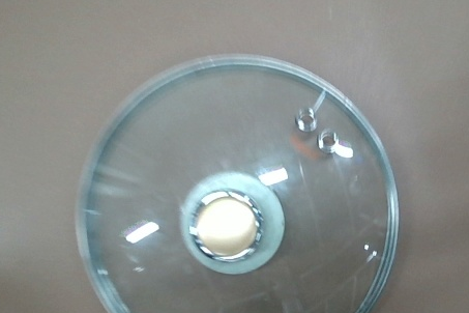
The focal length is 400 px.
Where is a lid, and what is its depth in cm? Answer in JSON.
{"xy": [238, 219], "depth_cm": 24.9}
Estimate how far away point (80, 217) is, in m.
0.31
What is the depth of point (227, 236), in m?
0.25
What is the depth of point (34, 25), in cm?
30.8
